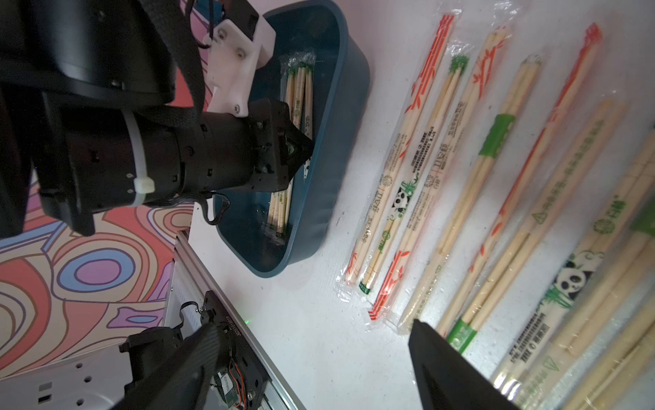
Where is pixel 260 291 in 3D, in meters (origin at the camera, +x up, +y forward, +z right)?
(-0.118, 0.338, -0.085)

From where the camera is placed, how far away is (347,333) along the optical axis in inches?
9.34

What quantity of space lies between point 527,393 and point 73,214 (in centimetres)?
28.5

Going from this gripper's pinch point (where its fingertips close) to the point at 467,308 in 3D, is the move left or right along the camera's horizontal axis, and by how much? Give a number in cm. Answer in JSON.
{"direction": "right", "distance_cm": 11.0}

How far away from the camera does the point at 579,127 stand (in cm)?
13.8

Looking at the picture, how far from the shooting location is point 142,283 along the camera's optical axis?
1.779ft

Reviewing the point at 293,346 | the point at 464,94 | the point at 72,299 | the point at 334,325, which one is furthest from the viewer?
the point at 72,299

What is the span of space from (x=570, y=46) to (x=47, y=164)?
0.980 ft

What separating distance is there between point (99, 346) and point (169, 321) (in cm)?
14.0

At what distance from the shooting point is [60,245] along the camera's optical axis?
0.419 metres

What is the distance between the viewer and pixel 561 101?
140 millimetres

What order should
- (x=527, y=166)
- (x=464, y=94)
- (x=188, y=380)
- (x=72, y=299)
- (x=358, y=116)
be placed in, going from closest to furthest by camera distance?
(x=188, y=380), (x=527, y=166), (x=464, y=94), (x=358, y=116), (x=72, y=299)

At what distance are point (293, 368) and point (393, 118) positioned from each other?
293mm

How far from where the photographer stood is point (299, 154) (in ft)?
0.753

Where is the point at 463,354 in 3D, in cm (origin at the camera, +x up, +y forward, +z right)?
(-10.3, 17.0, 10.9)

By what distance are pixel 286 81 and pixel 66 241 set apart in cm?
49.2

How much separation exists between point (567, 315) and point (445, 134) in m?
0.131

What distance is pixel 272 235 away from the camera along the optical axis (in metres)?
0.306

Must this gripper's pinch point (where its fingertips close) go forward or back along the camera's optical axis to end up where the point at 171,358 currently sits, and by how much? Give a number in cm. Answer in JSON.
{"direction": "back", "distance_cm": 2.5}

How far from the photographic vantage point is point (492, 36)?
0.544 ft

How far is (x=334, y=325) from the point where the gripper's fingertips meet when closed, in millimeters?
170

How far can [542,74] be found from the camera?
0.149 metres

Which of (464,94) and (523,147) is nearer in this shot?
(523,147)

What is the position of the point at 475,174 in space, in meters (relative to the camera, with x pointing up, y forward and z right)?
(0.021, 0.167, 0.115)

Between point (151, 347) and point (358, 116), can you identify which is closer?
point (358, 116)

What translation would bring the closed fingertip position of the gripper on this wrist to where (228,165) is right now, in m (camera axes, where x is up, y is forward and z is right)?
(0.078, 0.076, -0.067)

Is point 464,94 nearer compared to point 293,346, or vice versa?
point 464,94
